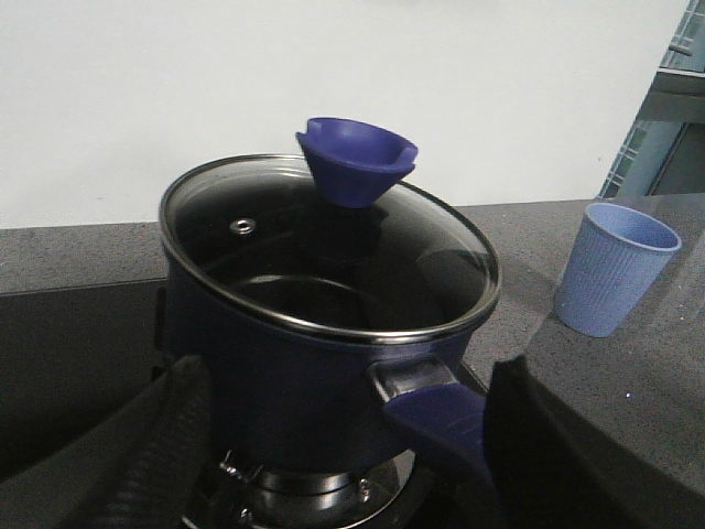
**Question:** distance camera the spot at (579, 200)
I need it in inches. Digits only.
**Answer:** 29.0

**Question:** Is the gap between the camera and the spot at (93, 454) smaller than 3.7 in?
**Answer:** Yes.

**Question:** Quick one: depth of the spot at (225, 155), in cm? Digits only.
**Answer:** 51.5

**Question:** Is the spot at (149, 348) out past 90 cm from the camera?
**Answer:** No.

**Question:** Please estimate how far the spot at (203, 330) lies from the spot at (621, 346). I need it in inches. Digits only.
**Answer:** 15.6

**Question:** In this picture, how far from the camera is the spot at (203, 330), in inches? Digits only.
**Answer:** 8.9

